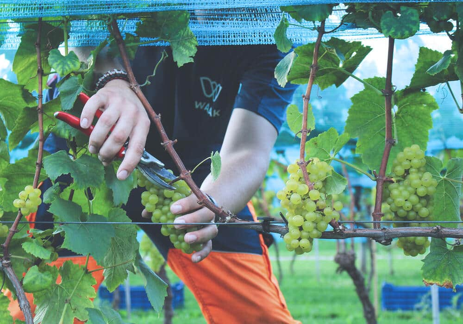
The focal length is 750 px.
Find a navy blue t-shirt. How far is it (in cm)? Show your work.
Pixel: (208, 115)
Endpoints: (165, 256), (222, 46)
Span in the image = sqrt((222 - 165)^2 + (256 - 46)^2) = 218 px
Actual span ≈ 46.7 cm
Distance = focal length * actual span / span in the image = 750 * 46.7 / 218 = 160.7 cm
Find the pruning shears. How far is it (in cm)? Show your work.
Pixel: (145, 161)
Endpoints: (56, 112), (174, 187)
Span in the image = sqrt((174 - 56)^2 + (187 - 112)^2) = 140 px
Actual span ≈ 20.2 cm
Distance = focal length * actual span / span in the image = 750 * 20.2 / 140 = 108.2 cm
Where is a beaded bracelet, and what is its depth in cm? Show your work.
Pixel: (111, 77)
Endpoints: (95, 85), (126, 71)
Span in the image = sqrt((126 - 95)^2 + (85 - 71)^2) = 34 px
Actual span ≈ 5.0 cm
Distance = focal length * actual span / span in the image = 750 * 5.0 / 34 = 110.3 cm
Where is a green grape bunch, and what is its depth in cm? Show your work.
Pixel: (410, 197)
Endpoints: (410, 146), (412, 256)
Span in the image = sqrt((412 - 410)^2 + (256 - 146)^2) = 110 px
Actual span ≈ 15.8 cm
Distance = focal length * actual span / span in the image = 750 * 15.8 / 110 = 107.7 cm
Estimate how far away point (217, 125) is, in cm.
169.2
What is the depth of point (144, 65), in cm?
155.5
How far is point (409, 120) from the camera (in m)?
1.173
